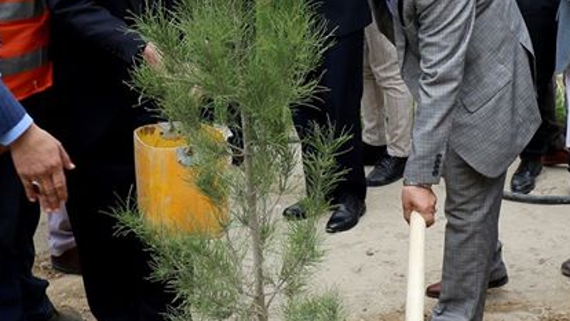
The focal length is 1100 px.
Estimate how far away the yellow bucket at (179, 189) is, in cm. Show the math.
Edges: (171, 124), (171, 233)
Physical span ~ 29.2 cm
Span in pixels = 233 - 124 = 109 px
Depth = focal length * physical span / span in pixels = 1100 * 29.2 / 109 = 294.7 cm
